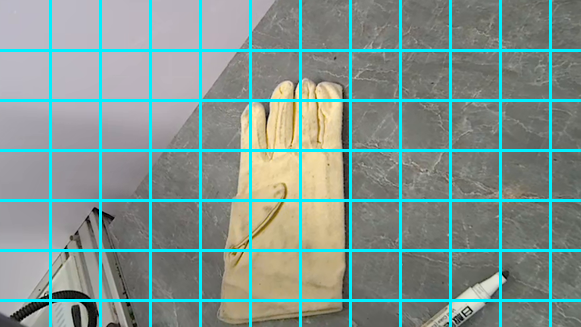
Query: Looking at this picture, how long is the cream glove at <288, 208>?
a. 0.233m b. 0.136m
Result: a
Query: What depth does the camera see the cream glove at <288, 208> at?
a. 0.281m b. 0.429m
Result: b
